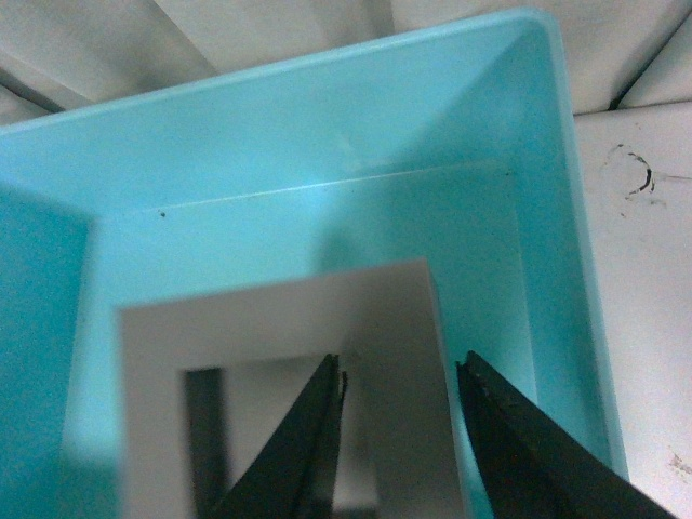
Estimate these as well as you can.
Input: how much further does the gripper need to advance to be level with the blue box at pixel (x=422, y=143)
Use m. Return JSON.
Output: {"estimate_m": 0.154}
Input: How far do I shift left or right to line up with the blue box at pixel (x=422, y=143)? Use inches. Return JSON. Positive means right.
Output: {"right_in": 1.2}
